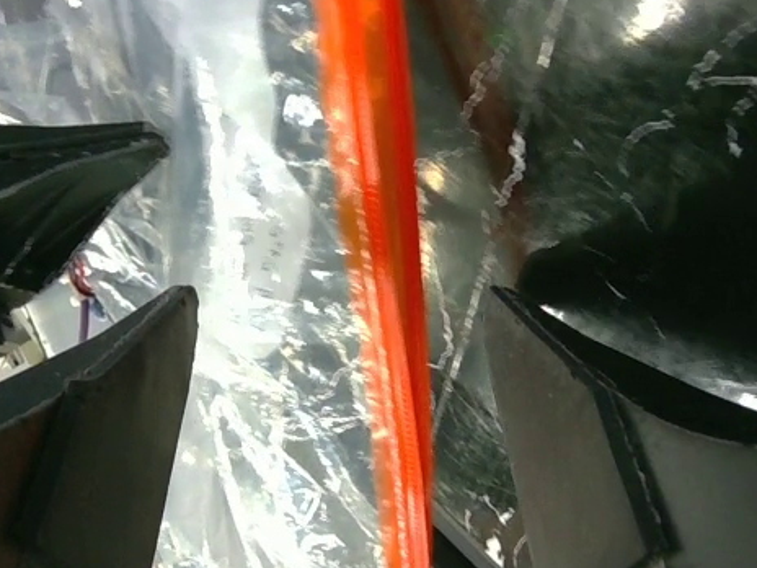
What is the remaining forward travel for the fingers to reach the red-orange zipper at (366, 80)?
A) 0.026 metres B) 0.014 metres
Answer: A)
